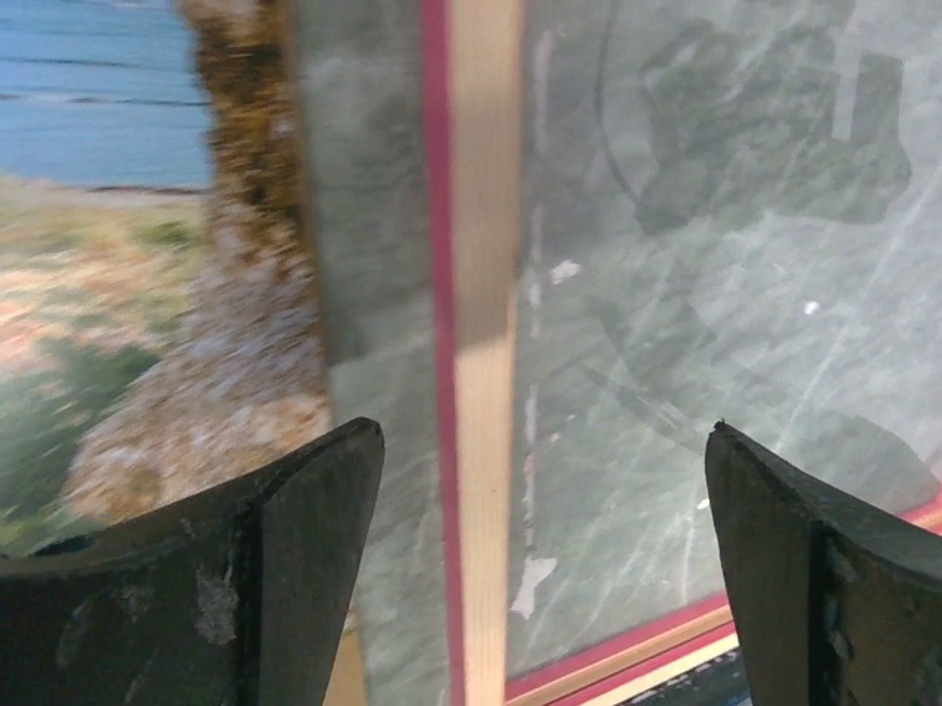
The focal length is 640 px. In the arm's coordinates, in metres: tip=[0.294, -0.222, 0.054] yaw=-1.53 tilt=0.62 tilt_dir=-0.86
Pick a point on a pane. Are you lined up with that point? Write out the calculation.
Pane: at (358, 43)
Going straight down, the gripper lands at: (473, 352)
Offset right in the picture ≈ -0.021 m
Offset up in the picture ≈ 0.080 m
Picture right, in the arm's axes = (cos(yaw), sin(yaw)) = (cos(-1.53), sin(-1.53)) = (0.041, -0.999)
Picture up, in the arm's axes = (-sin(yaw), cos(yaw)) = (0.999, 0.041)
Move = offset right × picture right + offset up × picture up = -0.021 × (0.041, -0.999) + 0.080 × (0.999, 0.041) = (0.079, 0.024) m
Target = tip + move = (0.294, -0.222) + (0.079, 0.024) = (0.373, -0.198) m
Length of the move = √(0.079² + 0.024²) = 0.083 m
Lined up (within 0.02 m)? 0.083 ≥ 0.02, so no
